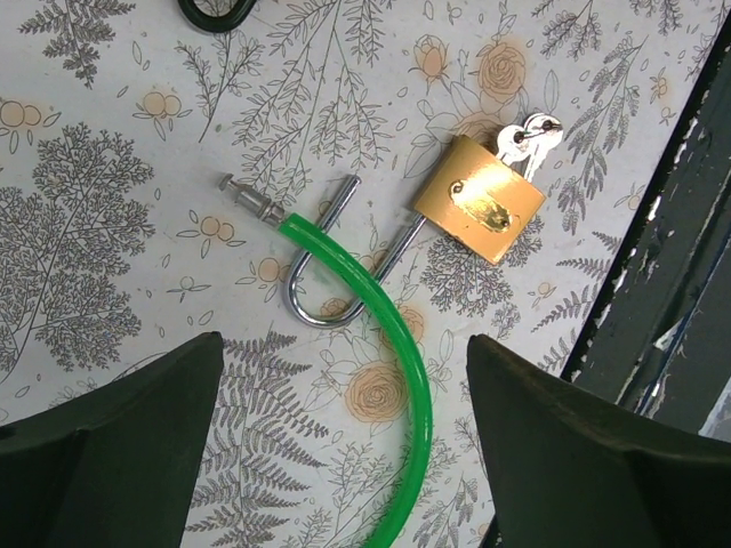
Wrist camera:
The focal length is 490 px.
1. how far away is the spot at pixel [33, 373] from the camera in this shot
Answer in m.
0.241 meters
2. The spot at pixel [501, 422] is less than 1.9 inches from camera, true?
no
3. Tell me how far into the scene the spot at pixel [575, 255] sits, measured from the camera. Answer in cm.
29.5 centimeters
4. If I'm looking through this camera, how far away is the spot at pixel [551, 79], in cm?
26.2 centimeters
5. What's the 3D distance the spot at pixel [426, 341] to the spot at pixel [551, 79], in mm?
158 millimeters
